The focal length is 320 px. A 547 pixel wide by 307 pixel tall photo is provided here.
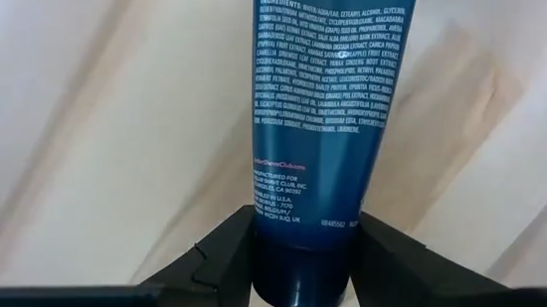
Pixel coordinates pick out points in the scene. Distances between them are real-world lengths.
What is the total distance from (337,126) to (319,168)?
12 millimetres

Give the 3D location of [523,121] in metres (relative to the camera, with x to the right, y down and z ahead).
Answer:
(0.113, -0.014, 0.146)

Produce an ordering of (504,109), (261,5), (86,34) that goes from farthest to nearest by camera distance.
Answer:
(504,109), (86,34), (261,5)

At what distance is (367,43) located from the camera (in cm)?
7.9

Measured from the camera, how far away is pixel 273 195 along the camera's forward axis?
8.8cm

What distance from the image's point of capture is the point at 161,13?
119 mm

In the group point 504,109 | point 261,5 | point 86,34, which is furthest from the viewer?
point 504,109

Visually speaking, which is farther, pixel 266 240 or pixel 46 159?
pixel 46 159

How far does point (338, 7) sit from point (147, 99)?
0.264ft

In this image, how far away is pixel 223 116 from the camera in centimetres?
13.0

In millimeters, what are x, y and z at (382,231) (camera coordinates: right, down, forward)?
(29, 21, 85)

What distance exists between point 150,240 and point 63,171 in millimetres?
45

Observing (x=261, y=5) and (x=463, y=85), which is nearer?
(x=261, y=5)

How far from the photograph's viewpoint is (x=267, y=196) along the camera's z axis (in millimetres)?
89

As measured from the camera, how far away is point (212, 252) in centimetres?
7.1

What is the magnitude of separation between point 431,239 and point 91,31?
0.170 meters

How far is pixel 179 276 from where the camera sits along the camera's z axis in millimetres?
60

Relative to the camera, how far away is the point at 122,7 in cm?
11.7

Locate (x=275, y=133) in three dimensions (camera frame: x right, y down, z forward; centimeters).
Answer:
(0.1, -0.5, 8.5)

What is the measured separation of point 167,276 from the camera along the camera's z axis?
0.060 m

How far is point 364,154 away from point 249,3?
0.250 feet

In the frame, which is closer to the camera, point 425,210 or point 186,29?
point 186,29

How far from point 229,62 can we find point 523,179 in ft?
0.480
